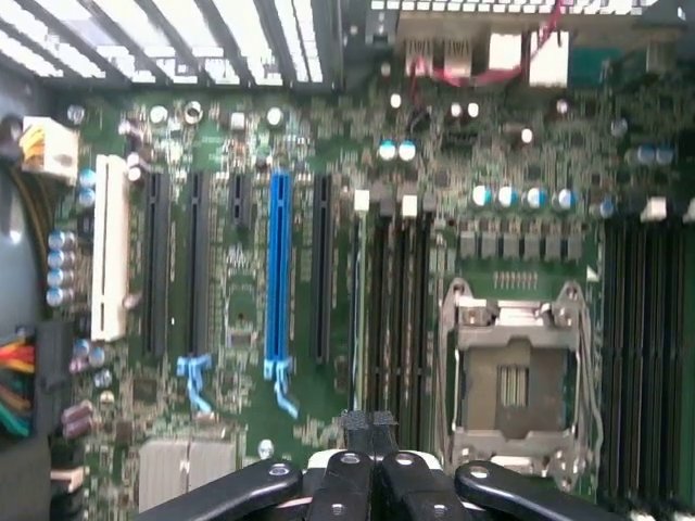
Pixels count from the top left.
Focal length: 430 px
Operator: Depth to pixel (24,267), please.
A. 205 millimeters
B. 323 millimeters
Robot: A
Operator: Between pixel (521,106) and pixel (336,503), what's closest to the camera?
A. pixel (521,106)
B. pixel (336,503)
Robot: B
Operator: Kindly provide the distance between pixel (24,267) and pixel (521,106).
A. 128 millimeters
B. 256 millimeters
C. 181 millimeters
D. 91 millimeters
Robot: B
